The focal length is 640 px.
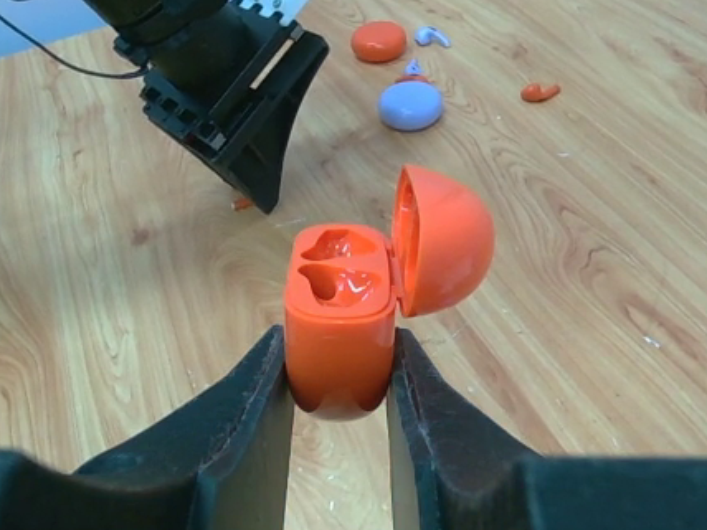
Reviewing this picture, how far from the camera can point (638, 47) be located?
540 millimetres

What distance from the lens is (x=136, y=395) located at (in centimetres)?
36.0

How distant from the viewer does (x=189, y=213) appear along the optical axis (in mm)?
459

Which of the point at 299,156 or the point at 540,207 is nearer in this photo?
the point at 540,207

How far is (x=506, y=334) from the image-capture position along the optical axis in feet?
1.18

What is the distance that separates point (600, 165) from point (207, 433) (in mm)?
417

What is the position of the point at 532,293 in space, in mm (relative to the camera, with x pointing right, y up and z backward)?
(106, -16, -376)

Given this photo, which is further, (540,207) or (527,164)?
(527,164)

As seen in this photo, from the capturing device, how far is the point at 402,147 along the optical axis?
18.99 inches

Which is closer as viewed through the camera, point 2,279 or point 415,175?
point 415,175

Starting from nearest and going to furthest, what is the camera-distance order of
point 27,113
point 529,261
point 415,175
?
point 415,175 < point 529,261 < point 27,113

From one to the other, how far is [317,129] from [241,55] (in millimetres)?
154

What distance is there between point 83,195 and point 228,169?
16.4cm

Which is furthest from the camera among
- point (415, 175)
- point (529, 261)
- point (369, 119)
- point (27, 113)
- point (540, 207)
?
point (27, 113)

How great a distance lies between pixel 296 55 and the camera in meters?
0.38

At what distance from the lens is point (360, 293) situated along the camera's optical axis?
0.12 metres

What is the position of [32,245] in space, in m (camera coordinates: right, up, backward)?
(-0.225, 0.014, -0.454)

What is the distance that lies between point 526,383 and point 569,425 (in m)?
0.03

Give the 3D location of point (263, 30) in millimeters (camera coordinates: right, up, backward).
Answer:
(-51, 132, -362)

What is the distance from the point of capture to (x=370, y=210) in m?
0.44

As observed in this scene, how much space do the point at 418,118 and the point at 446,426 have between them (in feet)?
1.36

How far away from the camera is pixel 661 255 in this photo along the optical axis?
384mm

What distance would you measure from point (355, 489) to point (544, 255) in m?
0.18
